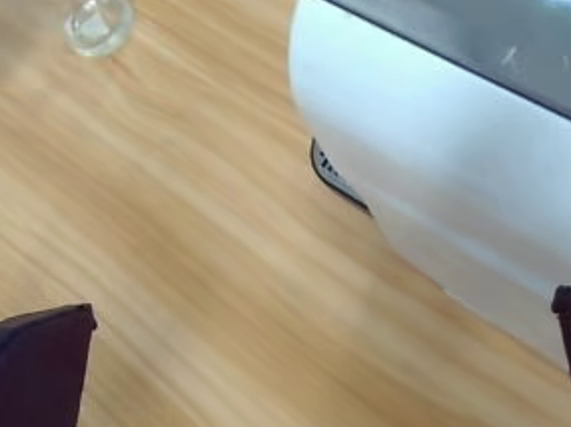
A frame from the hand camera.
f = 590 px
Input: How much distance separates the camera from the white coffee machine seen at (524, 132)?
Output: 20 cm.
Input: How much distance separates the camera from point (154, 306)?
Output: 47 cm.
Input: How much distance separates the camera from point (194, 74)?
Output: 54 cm.
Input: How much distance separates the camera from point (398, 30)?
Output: 22 cm.
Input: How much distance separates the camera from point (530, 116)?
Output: 20 cm.
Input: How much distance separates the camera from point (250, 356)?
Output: 43 cm.
